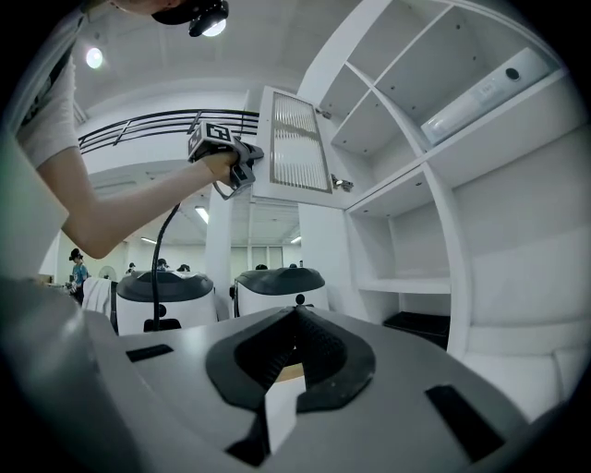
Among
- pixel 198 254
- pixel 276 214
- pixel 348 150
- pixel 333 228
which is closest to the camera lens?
pixel 348 150

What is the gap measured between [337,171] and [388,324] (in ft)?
1.849

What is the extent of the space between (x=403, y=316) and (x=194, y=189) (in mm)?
696

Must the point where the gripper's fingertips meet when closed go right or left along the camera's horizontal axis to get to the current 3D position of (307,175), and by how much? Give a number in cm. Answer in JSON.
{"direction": "right", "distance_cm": 4.5}

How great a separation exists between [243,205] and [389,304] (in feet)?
10.496

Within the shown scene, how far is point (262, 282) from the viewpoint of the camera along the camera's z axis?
67.3cm

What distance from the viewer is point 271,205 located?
320.9 cm

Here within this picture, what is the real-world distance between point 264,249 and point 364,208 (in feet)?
14.943

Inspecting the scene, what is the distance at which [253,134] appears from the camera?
6.389ft

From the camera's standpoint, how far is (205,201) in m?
2.729

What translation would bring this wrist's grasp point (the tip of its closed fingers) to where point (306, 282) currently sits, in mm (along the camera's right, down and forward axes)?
(64, 177, 611)

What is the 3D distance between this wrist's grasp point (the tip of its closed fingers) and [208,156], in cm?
30.1

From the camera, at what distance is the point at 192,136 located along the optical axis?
211 millimetres

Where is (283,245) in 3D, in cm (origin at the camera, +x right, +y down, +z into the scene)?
(-42.5, 23.7, 485.1)

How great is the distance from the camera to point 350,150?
54.4 centimetres

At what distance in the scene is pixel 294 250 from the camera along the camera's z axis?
4.901 m

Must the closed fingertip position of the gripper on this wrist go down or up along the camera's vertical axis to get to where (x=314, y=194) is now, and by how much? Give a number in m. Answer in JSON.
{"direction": "up", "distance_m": 0.189}

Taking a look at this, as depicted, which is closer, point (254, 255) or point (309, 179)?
point (309, 179)

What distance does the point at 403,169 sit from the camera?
24.2cm

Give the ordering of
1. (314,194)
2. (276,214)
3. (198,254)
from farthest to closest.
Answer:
(198,254) > (276,214) > (314,194)

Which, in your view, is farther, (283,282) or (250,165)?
(283,282)

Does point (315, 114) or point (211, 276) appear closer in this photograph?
point (315, 114)

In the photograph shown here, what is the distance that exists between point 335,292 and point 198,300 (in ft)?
2.562

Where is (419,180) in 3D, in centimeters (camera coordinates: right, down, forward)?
(27.7, -12.9, 23.8)

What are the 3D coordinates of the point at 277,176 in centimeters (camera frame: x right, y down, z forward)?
(-5.3, -18.3, 39.4)

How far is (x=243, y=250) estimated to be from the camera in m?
4.567

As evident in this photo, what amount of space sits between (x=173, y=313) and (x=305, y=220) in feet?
4.043
